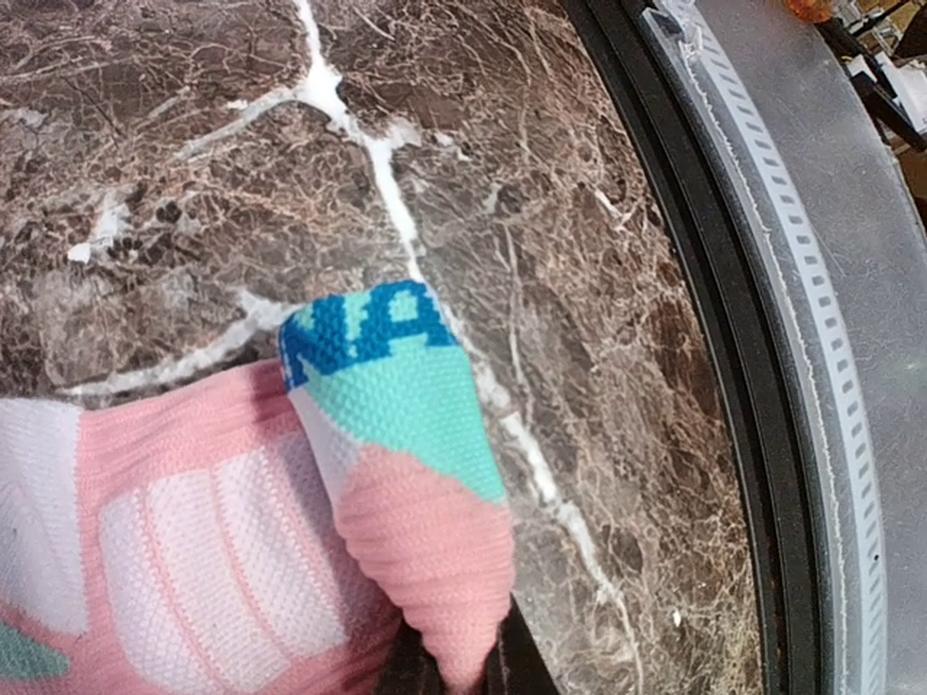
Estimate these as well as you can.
The sideways and vertical offset from the gripper's axis to the sock seen at (381, 387) is 1.3 centimetres to the left and 5.2 centimetres up.
In this image, the depth of the sock seen at (381, 387) is roughly 7.3 centimetres.
